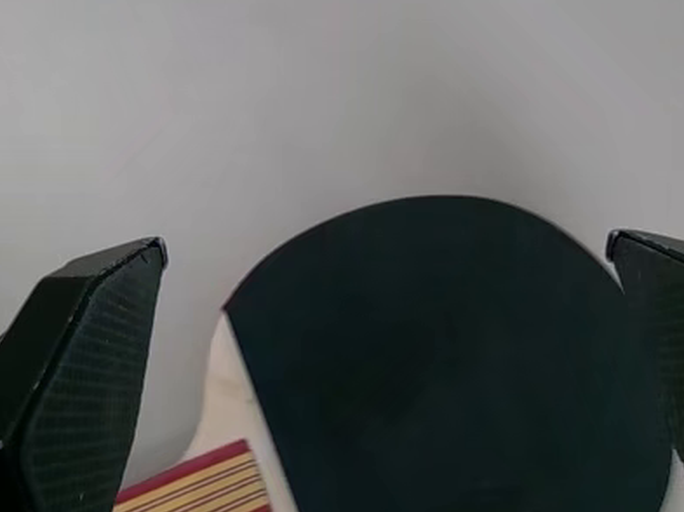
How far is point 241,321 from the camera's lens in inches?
9.26

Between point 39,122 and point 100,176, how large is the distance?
0.109 feet

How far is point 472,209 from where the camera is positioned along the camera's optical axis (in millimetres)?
271

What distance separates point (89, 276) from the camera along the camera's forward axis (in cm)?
8.1

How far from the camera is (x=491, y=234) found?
0.883ft

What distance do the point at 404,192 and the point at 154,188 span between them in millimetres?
99

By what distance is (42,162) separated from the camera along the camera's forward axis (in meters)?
0.252

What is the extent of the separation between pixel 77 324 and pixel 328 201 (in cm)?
20.1

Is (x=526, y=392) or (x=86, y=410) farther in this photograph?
(x=526, y=392)

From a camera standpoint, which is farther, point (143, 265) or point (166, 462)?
point (166, 462)

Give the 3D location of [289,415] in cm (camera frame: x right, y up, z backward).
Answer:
(-1.7, -5.1, -22.7)

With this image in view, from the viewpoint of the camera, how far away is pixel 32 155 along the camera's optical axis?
9.93 inches

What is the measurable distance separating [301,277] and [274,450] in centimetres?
5.9

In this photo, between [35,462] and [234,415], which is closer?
[35,462]

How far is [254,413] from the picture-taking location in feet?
0.738

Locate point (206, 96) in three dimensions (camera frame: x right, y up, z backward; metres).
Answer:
(-0.056, 0.065, -0.275)

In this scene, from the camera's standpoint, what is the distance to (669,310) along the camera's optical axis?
95 millimetres

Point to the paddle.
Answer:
(460,390)
